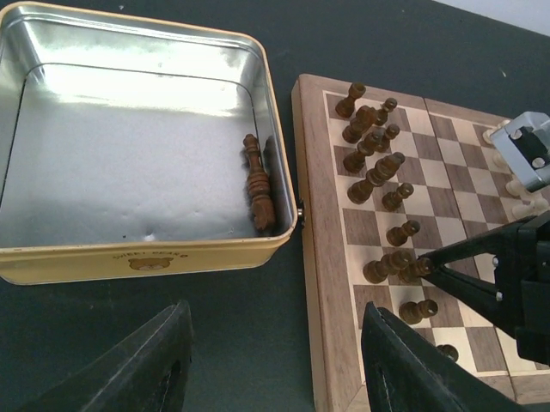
The point at (x=198, y=159) is at a depth of 275 mm.
The camera sees the point at (x=176, y=205) at a depth of 251 mm.
Measured from the camera, the point at (x=131, y=220) is 237 mm away.
The additional distance from the camera to the point at (x=180, y=54), beyond the point at (x=77, y=174), is 41 mm.
The distance from the camera to the point at (x=232, y=218) is 260 mm.
From where the picture was taken, the point at (x=120, y=293) is about 215 mm away.
From the point at (x=198, y=159) to the point at (x=77, y=174) it is 88 mm.
The estimated distance from the point at (x=180, y=54) to the point at (x=120, y=293) is 197 mm.
